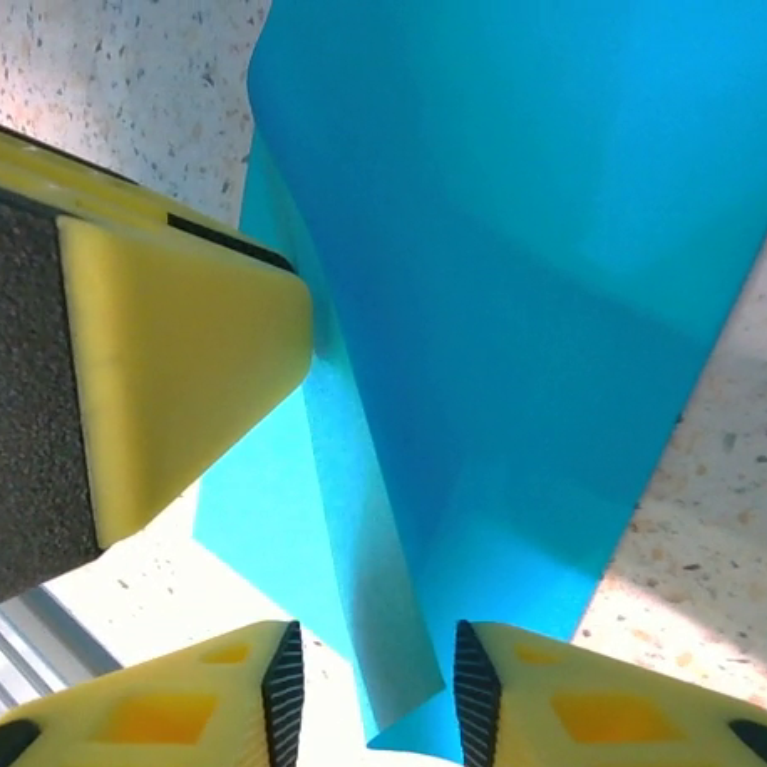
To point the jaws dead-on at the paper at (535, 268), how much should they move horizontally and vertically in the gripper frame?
right 25 mm, up 46 mm
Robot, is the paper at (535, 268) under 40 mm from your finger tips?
no
